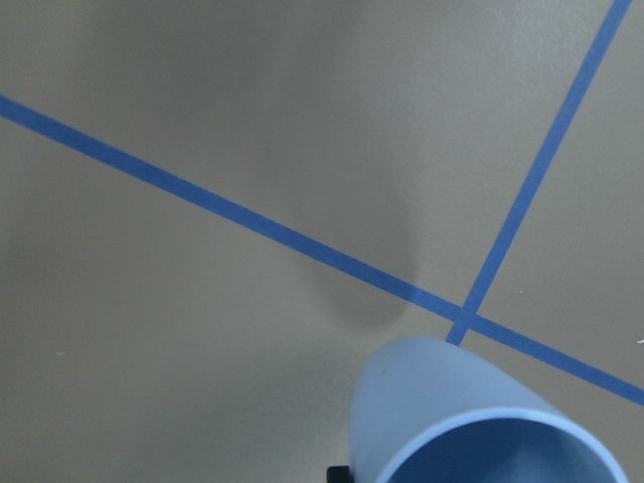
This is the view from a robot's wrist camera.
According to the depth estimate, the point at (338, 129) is 10.3 in from the camera.
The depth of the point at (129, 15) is 9.6 in.
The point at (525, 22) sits 10.4 in from the camera.
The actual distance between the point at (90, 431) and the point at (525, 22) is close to 13.5 in.
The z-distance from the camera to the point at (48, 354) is 10.4 in.
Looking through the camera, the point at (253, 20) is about 9.8 in away.
